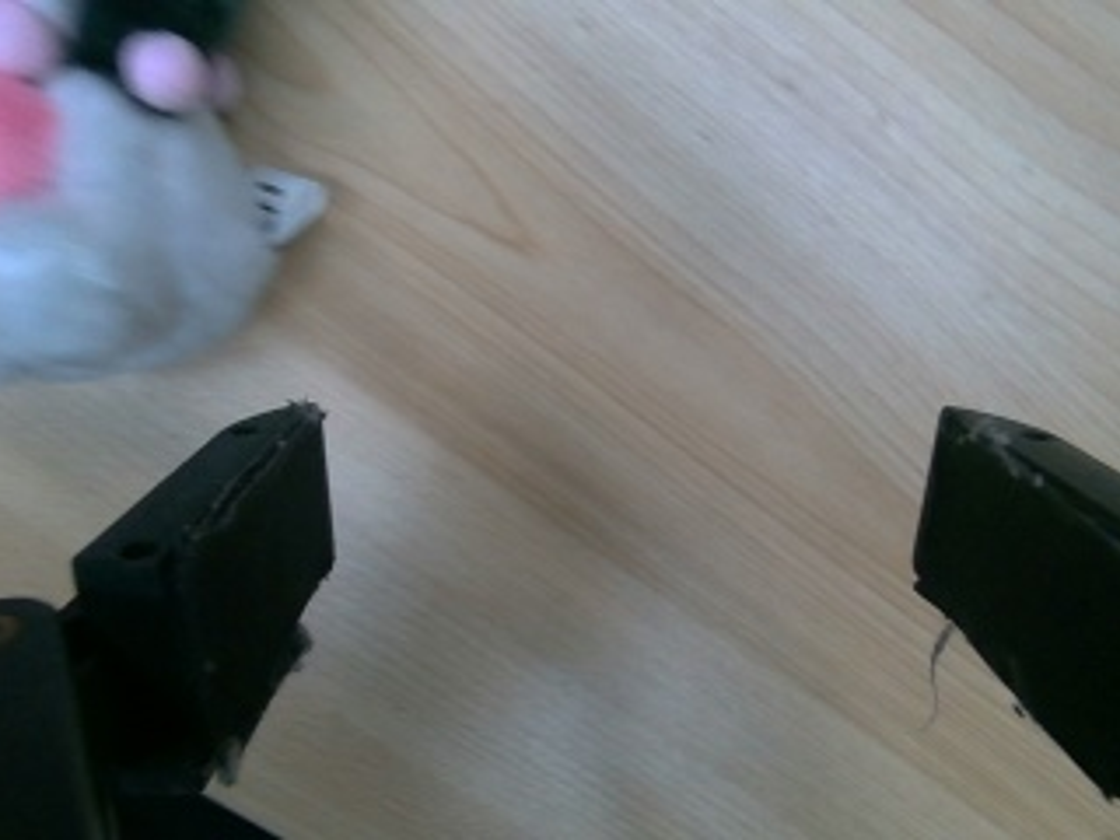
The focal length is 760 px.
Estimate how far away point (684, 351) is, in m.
0.155
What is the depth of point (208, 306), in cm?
11.7
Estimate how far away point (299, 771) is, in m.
0.161
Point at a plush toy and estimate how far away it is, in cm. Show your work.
Pixel: (71, 218)
Endpoints: (71, 69), (78, 377)
Span in the image = sqrt((78 - 71)**2 + (377 - 69)**2) = 308 px
True span ~ 4.1 cm
Depth = focal length * true span / span in the image = 760 * 4.1 / 308 = 10.1 cm
